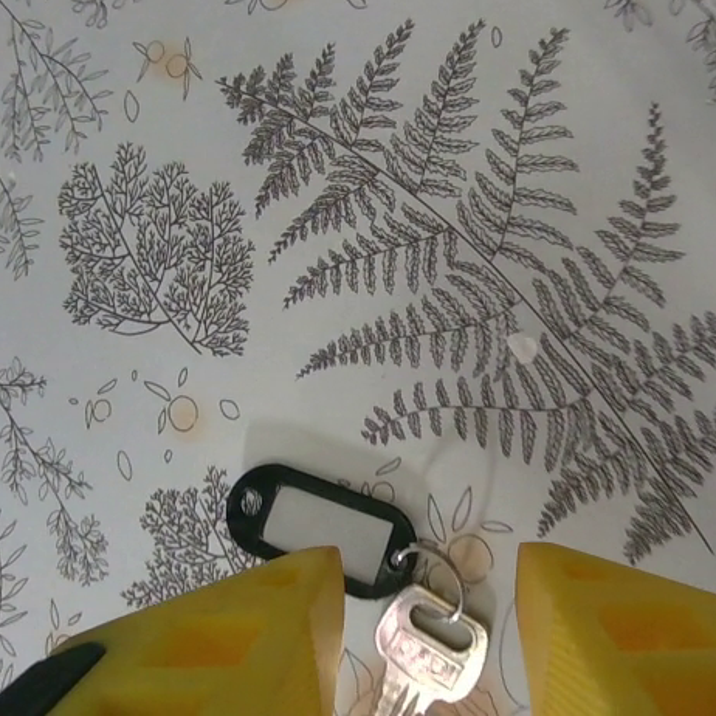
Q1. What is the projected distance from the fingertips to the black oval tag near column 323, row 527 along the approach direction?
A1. 4.2 centimetres

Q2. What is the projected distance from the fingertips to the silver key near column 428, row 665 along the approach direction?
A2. 2.2 centimetres

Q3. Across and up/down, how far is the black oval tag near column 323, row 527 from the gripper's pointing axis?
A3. 2.5 centimetres left; 2.9 centimetres down

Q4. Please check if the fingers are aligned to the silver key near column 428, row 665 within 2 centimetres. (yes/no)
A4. no

